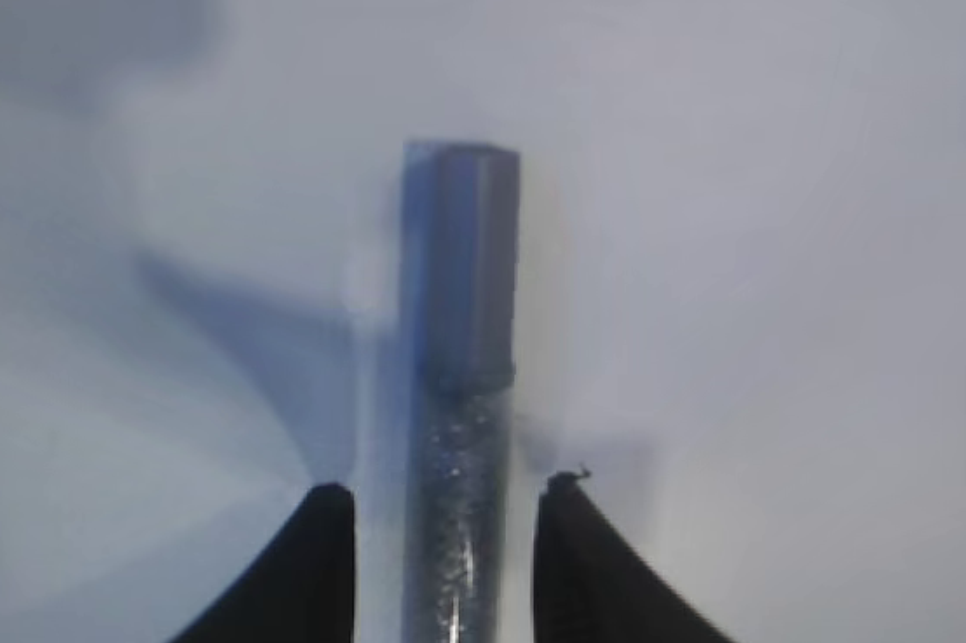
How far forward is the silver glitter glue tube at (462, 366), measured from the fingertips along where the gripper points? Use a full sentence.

Depth-wise, along the approach, the silver glitter glue tube at (462, 366) lies in front of the fingers by 6 mm.

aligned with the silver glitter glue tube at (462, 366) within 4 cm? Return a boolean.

True

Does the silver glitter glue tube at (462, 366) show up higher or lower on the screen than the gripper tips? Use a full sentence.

The silver glitter glue tube at (462, 366) is higher in the 2D image.

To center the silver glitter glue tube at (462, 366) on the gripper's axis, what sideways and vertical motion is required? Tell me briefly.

Move 2 mm to the right and 25 mm up.

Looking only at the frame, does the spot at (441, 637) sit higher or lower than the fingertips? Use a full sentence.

In the frame, the spot at (441, 637) appears lower than the fingertips.

